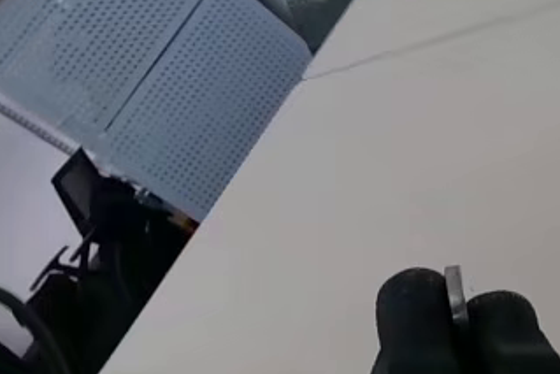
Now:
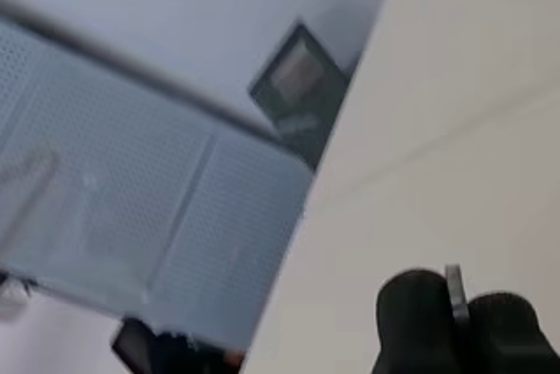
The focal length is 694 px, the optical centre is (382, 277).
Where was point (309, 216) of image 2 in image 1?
[309, 81]
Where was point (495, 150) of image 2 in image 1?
[549, 40]
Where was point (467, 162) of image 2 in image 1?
[512, 49]
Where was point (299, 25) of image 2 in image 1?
out of view
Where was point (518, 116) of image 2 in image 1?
out of view
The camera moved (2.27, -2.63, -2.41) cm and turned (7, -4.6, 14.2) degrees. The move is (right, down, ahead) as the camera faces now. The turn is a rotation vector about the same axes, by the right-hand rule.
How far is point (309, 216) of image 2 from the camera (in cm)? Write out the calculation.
In image 1: (309, 81)
Lens distortion: small
Corrected for the turn = (309, 81) rotated by (-7, 4.6, -14.2) degrees = (332, 186)
Shift in y = 186 - 216 = -30 px
Pixels from centre = 186 - 277 = -91 px
Depth = (focal length × move down - pixels from centre × move ahead) / shift = (694 × (-2.63) - (-91) × (-2.41)) / (-30) = (-1825.22 - 219.31) / (-30) = -2044.53 / (-30) = 68.2 cm
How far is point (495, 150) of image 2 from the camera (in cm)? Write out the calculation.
In image 1: (549, 40)
Lens distortion: small
Corrected for the turn = (549, 40) rotated by (-7, 4.6, -14.2) degrees = (549, 88)
Shift in y = 88 - 150 = -62 px
Pixels from centre = 88 - 277 = -189 px
Depth = (focal length × move down - pixels from centre × move ahead) / shift = (694 × (-2.63) - (-189) × (-2.41)) / (-62) = (-1825.22 - 455.49) / (-62) = -2280.71 / (-62) = 36.8 cm
